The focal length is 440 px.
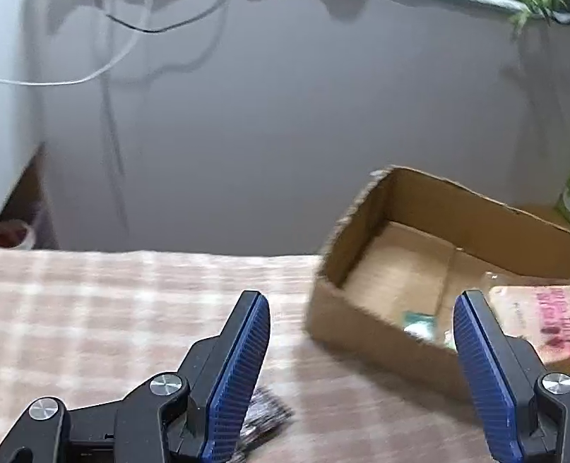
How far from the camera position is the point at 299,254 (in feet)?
2.933

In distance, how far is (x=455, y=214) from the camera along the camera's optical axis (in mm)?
368

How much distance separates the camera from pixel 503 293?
28.8 cm

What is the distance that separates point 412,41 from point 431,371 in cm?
54.9

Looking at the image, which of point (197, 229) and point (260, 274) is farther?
point (197, 229)

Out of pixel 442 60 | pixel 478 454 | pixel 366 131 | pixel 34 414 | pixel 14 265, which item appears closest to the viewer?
pixel 34 414

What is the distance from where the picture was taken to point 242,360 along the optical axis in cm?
9.8

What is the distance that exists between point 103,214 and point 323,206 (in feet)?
1.401

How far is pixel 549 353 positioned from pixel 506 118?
616 millimetres

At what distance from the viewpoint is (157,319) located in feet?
0.979

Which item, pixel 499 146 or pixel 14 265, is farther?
pixel 499 146

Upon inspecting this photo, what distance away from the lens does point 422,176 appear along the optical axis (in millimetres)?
365

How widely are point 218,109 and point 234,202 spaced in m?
0.188

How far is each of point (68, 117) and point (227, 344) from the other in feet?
2.278

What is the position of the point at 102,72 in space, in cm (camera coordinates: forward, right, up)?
(61.3, -29.7, 23.9)

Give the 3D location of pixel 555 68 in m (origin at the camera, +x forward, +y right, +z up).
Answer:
(0.662, 0.504, 0.306)

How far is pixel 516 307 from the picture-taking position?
0.276 metres

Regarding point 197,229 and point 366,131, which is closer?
point 366,131

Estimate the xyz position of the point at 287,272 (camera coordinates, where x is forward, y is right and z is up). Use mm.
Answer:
(349, 2, -33)

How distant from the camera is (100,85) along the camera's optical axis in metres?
0.627

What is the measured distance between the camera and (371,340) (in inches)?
10.36

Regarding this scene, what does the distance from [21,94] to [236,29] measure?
35.4 centimetres

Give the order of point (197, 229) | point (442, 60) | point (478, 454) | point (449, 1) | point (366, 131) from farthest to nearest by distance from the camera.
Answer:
1. point (197, 229)
2. point (366, 131)
3. point (442, 60)
4. point (449, 1)
5. point (478, 454)
